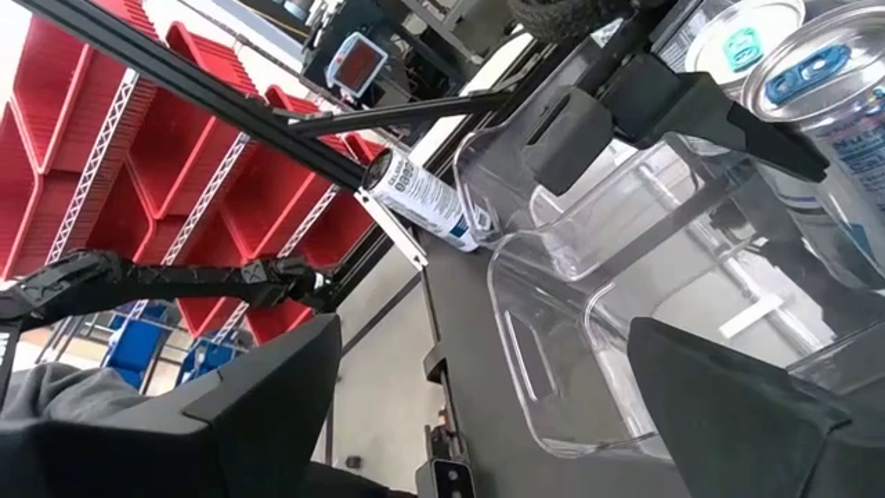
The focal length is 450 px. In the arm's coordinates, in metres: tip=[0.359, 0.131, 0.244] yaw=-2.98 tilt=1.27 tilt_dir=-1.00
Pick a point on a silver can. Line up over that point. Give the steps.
Silver can: pixel (816, 83)
Spot straight below the gripper: (848, 484)
Error right in the image ~ 0.087 m (measured parallel to the ground, though from here the point appears left of the landing spot)
Error up in the image ~ 0.101 m
Image right, in the arm's axes = (cos(yaw), sin(yaw)) = (cos(-2.98), sin(-2.98)) = (-0.987, -0.161)
Image up, in the arm's axes = (-sin(yaw), cos(yaw)) = (0.161, -0.987)
Move = error right * image right + error up * image up = 0.087 * (-0.987, -0.161) + 0.101 * (0.161, -0.987) = (-0.070, -0.114) m
Target = tip + move = (0.359, 0.131) + (-0.070, -0.114) = (0.289, 0.017) m
Length of the move = sqrt((-0.070)**2 + (-0.114)**2) = 0.134 m
Lined up to begin with (within 0.02 m)? 0.134 >= 0.02, so no
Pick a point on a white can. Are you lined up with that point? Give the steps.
White can: pixel (407, 188)
Spot straight below the gripper: (848, 484)
Error right in the image ~ -0.211 m
Error up in the image ~ 0.308 m
Image right, in the arm's axes = (cos(yaw), sin(yaw)) = (cos(-2.98), sin(-2.98)) = (-0.987, -0.161)
Image up, in the arm's axes = (-sin(yaw), cos(yaw)) = (0.161, -0.987)
Move = error right * image right + error up * image up = -0.211 * (-0.987, -0.161) + 0.308 * (0.161, -0.987) = (0.258, -0.270) m
Target = tip + move = (0.359, 0.131) + (0.258, -0.270) = (0.617, -0.139) m
Length of the move = sqrt(0.258**2 + (-0.270)**2) = 0.373 m
Lined up (within 0.02 m)? 0.373 >= 0.02, so no
